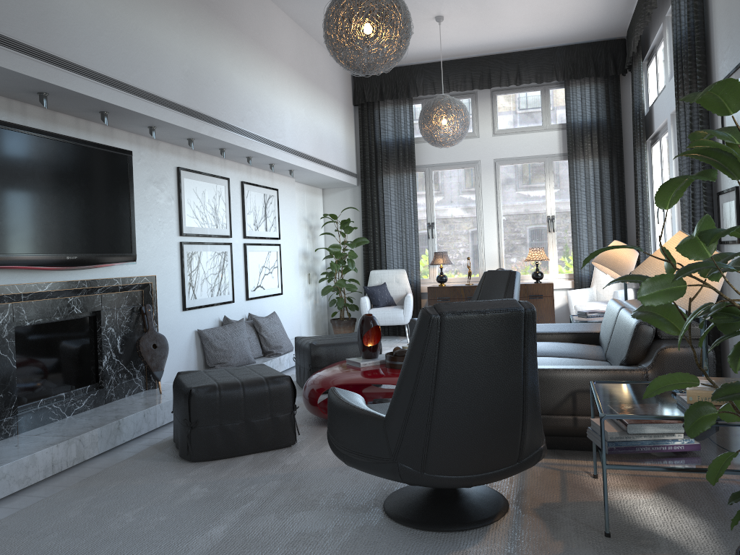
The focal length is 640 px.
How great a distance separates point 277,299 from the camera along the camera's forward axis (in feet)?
21.3

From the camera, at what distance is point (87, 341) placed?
3.84 metres

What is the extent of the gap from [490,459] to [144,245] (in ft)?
10.1

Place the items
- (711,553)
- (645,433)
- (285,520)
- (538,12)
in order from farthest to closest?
1. (538,12)
2. (285,520)
3. (645,433)
4. (711,553)

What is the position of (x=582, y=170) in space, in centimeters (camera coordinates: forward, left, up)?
(727, -242, 93)

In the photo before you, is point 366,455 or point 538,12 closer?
point 366,455

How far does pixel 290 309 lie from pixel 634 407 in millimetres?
4905

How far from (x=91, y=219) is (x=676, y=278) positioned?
3.23 m

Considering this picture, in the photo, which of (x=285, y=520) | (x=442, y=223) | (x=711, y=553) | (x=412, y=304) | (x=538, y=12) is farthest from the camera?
(x=442, y=223)

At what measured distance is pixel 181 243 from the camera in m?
4.82

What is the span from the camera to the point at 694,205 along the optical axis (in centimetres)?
421

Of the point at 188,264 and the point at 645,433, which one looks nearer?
the point at 645,433

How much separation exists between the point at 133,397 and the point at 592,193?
212 inches

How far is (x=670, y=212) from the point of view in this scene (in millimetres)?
6017

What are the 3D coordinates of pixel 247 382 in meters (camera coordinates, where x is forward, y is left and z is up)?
(3.28, 0.63, -0.67)

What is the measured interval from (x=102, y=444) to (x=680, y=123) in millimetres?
4259

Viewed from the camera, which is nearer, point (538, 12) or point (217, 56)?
point (217, 56)

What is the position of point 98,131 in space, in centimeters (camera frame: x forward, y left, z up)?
(400, 170, 75)

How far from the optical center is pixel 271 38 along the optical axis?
5685 mm

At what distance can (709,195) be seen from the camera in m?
4.07

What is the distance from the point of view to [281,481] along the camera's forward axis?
282cm

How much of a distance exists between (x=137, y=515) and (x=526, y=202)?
5.98 m

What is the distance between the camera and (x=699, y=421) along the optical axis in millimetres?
1556
